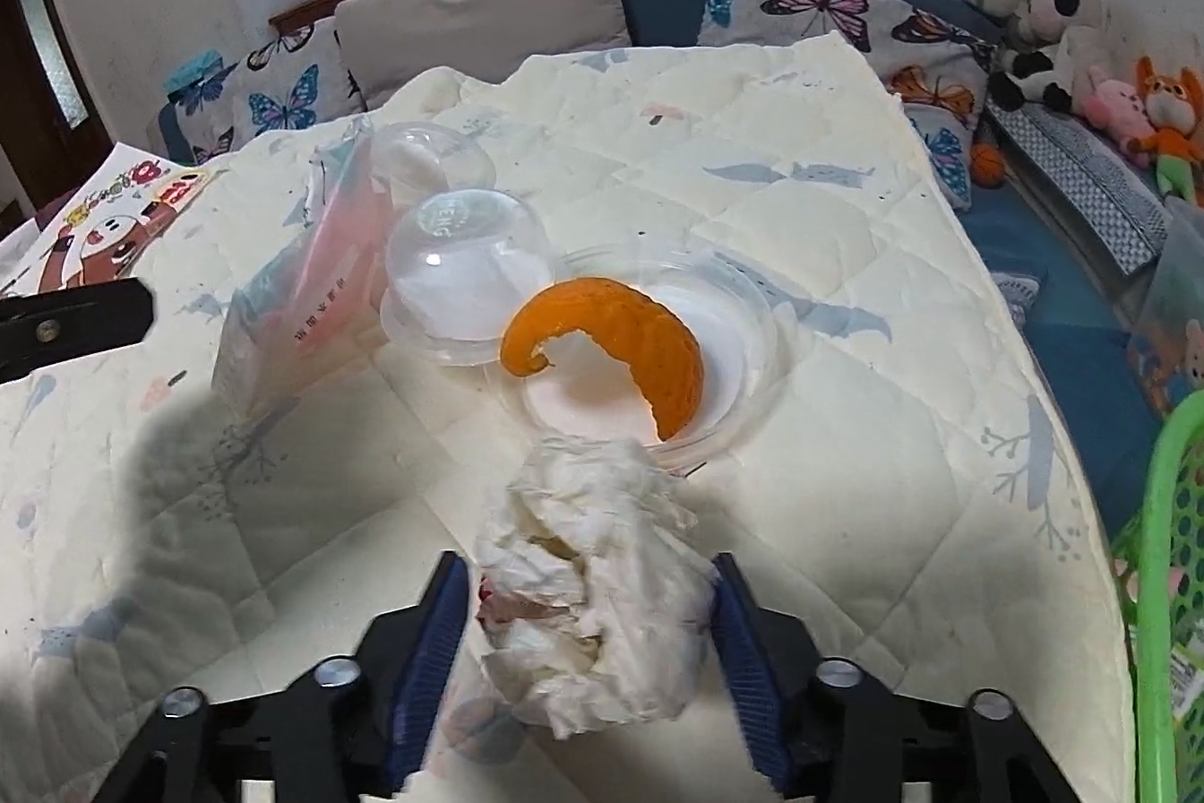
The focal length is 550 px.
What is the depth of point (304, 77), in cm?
93.7
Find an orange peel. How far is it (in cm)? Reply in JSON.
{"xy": [627, 341], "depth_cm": 14.1}
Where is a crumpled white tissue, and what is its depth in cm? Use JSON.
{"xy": [596, 582], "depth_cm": 10.0}
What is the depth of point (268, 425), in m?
0.20
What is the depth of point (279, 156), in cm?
41.0
